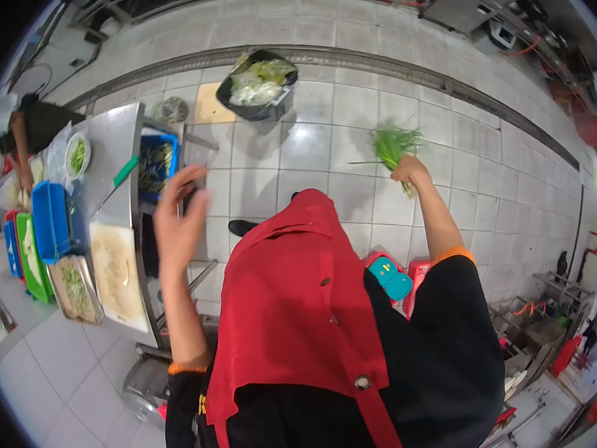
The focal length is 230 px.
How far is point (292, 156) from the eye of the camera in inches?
52.98

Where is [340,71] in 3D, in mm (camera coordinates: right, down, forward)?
(254, -1022, 1274)

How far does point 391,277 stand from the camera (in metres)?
1.281

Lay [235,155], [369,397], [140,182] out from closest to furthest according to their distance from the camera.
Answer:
1. [369,397]
2. [140,182]
3. [235,155]

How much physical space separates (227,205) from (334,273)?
1221 mm

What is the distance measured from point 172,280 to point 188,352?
0.457ft

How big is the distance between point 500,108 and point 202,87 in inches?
94.42

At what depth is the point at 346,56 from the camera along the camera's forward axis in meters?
1.259

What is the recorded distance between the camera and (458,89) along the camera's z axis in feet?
4.086

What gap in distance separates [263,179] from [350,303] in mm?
1212

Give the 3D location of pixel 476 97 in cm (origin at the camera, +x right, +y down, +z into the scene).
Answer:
(140.9, -106.5, 122.9)

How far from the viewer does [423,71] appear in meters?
1.252

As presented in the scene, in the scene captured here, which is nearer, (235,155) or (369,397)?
(369,397)

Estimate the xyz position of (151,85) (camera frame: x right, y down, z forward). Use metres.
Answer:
(-1.143, -1.058, 1.246)

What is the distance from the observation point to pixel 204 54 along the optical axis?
48.18 inches

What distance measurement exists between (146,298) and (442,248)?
0.818 m

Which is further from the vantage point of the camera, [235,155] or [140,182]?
[235,155]

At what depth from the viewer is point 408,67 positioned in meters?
1.257

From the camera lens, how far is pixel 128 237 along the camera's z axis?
521mm

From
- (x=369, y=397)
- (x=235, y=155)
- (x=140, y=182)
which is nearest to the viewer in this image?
(x=369, y=397)

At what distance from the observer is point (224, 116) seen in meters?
1.305

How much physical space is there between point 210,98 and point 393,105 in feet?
3.975
